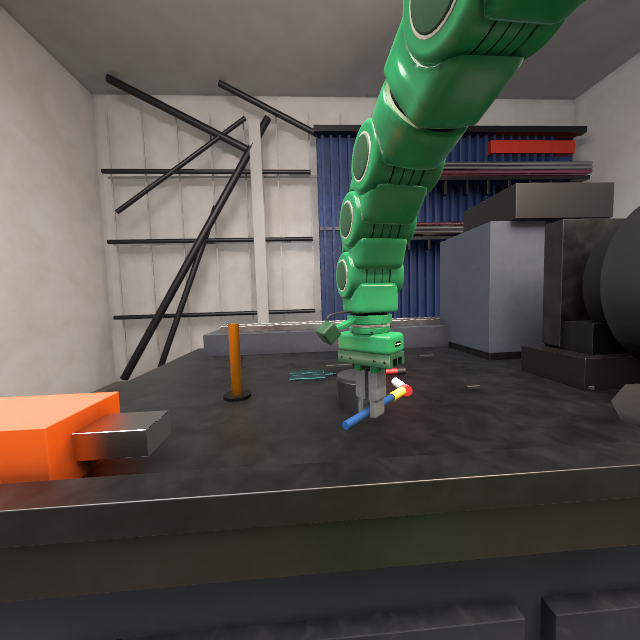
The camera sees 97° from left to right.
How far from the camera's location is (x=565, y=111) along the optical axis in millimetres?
4260

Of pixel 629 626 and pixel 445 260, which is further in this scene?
pixel 445 260

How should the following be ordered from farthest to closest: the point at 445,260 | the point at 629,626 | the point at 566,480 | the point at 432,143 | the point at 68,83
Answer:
the point at 68,83
the point at 445,260
the point at 629,626
the point at 566,480
the point at 432,143

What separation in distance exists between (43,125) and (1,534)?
4.567 m

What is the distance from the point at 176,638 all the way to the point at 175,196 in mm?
4598

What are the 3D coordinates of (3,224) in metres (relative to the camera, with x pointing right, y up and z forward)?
(-2.972, 0.897, 2.635)

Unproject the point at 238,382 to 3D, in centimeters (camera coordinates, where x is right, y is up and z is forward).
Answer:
(-20.3, -15.6, 69.8)

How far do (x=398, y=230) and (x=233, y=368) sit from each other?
507mm

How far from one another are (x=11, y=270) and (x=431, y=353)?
3.798 metres

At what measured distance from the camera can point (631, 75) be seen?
352.5 centimetres

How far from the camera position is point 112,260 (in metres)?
4.001

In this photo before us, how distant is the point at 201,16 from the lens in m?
2.842

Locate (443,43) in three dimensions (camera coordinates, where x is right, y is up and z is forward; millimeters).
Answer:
(88, 197, 200)

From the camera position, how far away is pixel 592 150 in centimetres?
402.3

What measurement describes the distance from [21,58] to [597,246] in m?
4.997

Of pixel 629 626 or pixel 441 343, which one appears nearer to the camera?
pixel 629 626

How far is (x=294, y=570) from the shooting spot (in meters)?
0.328

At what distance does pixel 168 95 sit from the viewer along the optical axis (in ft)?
12.782

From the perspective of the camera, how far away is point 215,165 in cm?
399.9

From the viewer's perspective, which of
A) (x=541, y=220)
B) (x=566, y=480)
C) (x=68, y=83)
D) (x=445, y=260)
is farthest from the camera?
(x=68, y=83)

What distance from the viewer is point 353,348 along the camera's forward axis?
1.456 feet

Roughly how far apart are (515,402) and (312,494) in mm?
549
